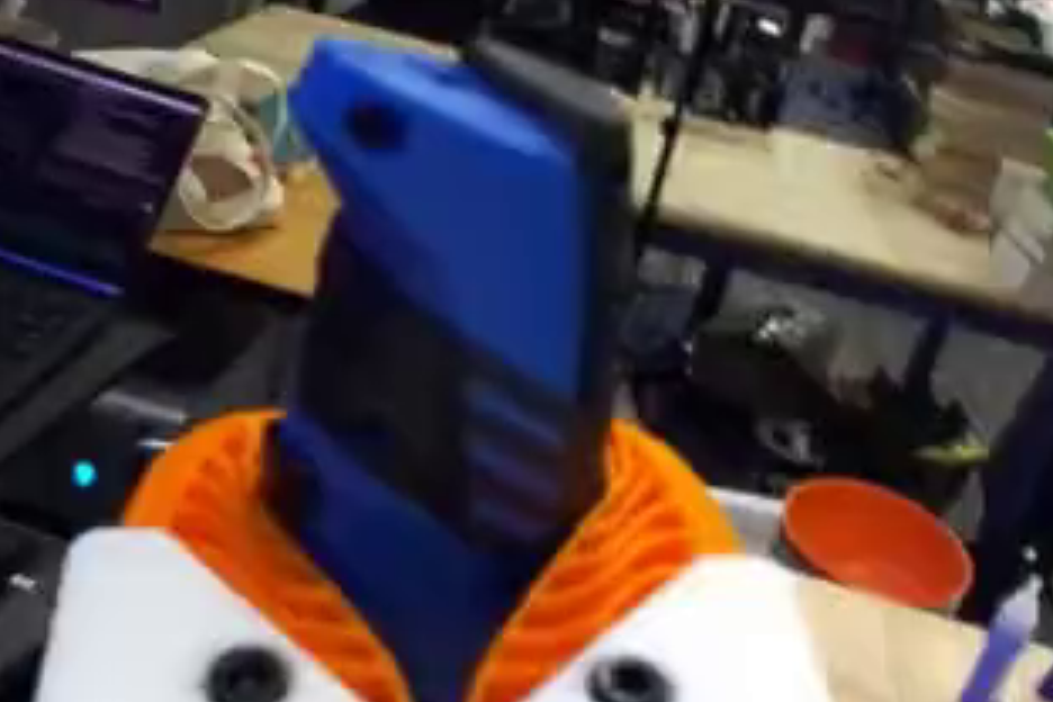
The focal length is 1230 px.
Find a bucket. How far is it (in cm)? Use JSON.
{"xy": [862, 534], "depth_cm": 100.6}
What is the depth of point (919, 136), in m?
2.46
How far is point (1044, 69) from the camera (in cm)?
231.1
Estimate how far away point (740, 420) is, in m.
2.63
